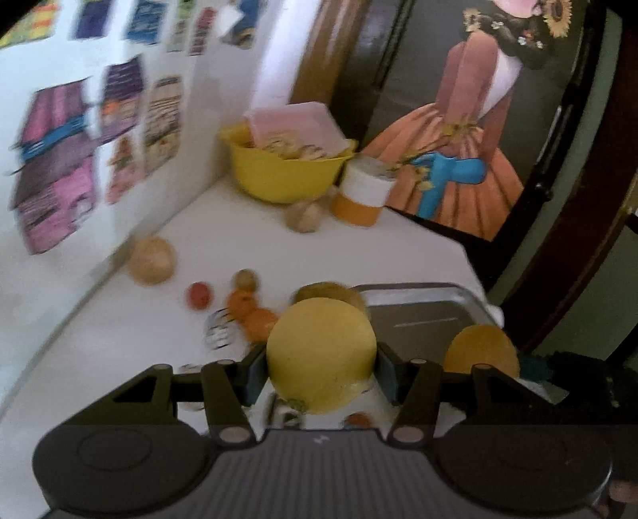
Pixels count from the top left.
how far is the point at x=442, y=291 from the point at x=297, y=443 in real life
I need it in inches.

approx. 13.9 inches

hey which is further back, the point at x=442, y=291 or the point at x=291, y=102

the point at x=291, y=102

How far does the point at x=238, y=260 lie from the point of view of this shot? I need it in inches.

approx. 12.6 inches

